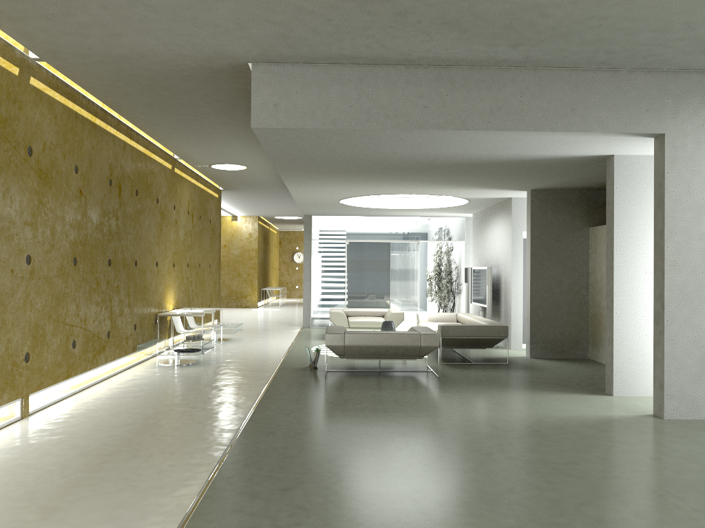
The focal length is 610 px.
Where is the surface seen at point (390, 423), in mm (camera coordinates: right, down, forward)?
(339, 1439, 5512)

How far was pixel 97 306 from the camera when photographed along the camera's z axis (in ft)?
23.8

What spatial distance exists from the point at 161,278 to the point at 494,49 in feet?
21.8

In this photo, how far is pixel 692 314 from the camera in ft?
18.9

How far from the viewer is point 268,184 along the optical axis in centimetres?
1375

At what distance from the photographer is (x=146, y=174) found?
907 centimetres

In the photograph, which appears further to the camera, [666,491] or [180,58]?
[180,58]

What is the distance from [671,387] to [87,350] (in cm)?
615

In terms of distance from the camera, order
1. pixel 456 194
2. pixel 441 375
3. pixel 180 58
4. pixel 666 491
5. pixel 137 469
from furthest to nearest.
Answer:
pixel 456 194 > pixel 441 375 > pixel 180 58 > pixel 137 469 > pixel 666 491

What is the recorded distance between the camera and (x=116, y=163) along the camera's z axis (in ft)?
25.7

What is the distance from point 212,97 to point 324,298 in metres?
8.35

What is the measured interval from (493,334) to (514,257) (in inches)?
87.5

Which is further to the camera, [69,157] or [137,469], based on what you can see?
[69,157]

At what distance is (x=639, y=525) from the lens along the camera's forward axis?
3322 mm

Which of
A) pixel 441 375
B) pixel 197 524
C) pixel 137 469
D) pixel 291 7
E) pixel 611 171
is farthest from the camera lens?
pixel 441 375

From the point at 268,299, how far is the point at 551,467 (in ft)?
71.5

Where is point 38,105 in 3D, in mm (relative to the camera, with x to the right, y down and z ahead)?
(-2970, -1503, 5782)

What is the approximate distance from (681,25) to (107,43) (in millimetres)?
4673

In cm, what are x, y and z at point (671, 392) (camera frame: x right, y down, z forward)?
(300, 121, 574)

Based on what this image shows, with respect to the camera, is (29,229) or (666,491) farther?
(29,229)

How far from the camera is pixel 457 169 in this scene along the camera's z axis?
791 centimetres

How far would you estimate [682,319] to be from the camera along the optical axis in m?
5.76

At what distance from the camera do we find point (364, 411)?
596 centimetres
